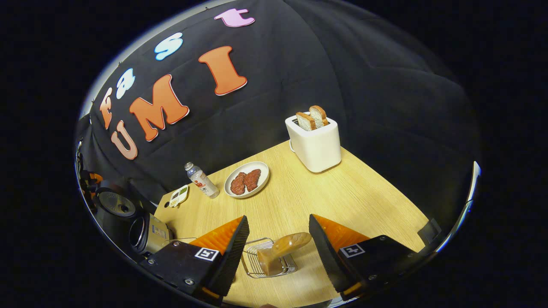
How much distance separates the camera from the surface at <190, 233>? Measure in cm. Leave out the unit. 38.1
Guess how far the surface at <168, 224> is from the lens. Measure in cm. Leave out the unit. 45.9
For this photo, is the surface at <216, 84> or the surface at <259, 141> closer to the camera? surface at <216, 84>
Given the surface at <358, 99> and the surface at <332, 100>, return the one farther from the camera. surface at <332, 100>
